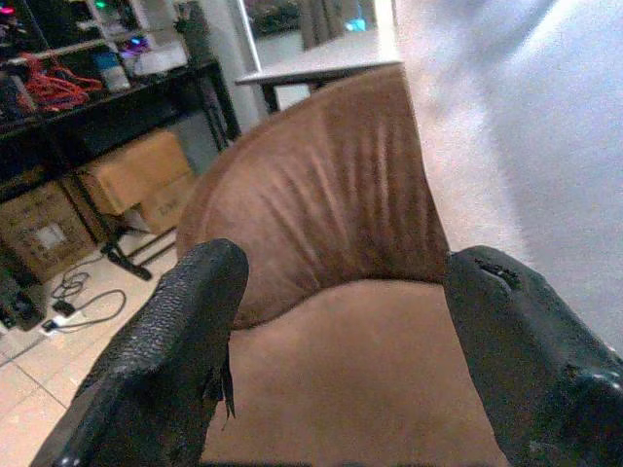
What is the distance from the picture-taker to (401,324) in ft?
2.02

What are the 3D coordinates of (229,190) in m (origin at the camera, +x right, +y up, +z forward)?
(-0.142, 0.072, 0.663)

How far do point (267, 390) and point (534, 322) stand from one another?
1.766 ft

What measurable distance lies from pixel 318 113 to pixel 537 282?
668mm

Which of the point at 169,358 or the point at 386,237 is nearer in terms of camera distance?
the point at 169,358

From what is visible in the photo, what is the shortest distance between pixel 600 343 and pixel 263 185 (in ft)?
2.09

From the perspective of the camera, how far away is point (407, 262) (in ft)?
2.29

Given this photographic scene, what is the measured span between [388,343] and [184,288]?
551 mm

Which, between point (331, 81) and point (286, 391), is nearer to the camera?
point (286, 391)

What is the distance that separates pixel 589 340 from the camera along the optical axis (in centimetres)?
6.3

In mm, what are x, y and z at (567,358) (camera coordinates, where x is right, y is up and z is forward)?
(39, -20, 62)

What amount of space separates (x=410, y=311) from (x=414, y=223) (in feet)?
0.48

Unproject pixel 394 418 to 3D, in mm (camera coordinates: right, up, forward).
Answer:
(95, -221, 470)

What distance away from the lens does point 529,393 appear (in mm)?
67

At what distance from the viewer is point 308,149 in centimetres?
69.3

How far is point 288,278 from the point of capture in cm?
71.2

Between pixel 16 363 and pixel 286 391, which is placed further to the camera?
pixel 16 363

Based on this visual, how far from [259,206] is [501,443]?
0.62 meters

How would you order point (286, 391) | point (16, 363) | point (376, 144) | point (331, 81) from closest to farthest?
point (286, 391), point (376, 144), point (331, 81), point (16, 363)

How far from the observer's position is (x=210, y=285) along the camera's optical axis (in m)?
0.08

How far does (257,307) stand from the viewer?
2.276 ft

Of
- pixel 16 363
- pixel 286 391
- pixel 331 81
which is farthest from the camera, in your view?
pixel 16 363

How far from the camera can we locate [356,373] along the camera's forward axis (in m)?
0.54
